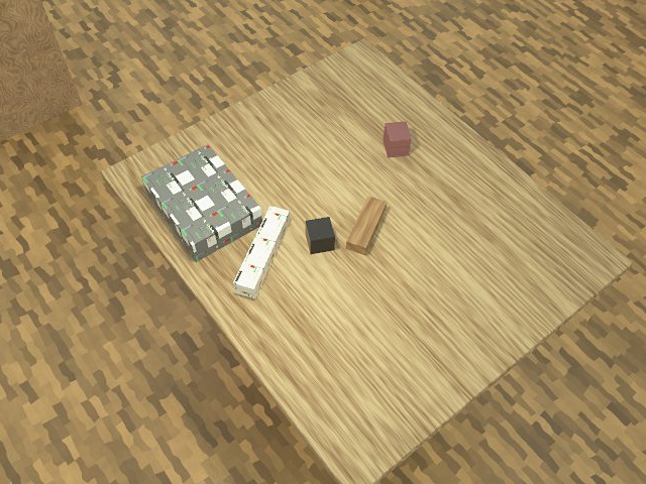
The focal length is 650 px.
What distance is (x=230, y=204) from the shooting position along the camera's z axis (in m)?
1.282

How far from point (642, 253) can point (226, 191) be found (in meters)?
1.441

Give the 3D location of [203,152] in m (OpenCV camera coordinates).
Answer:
(-0.247, -0.185, 1.354)

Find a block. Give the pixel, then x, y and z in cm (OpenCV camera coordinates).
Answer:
[397,139], at (15.9, -22.0, 139.2)

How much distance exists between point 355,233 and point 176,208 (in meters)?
0.354

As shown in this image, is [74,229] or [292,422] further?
[74,229]

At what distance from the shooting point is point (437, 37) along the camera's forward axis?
103.23 inches

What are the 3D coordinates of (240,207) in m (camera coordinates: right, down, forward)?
(-0.161, -0.068, 1.278)

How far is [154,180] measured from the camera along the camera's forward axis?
1.310 metres

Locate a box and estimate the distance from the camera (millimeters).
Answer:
[203,202], 1283 millimeters

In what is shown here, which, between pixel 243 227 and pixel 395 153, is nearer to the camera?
pixel 243 227

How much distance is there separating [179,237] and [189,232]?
6.7 centimetres

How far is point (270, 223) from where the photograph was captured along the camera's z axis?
1283 millimetres

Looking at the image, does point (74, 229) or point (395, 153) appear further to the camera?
point (74, 229)

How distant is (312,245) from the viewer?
1.265 meters

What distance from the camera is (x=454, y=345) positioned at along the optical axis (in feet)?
3.895

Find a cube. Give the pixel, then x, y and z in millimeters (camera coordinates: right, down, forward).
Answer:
(320,235), at (-5, -13, 1258)

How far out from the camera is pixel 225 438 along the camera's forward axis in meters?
1.715

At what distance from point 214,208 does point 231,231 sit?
0.056 metres

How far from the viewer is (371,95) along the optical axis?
5.061ft
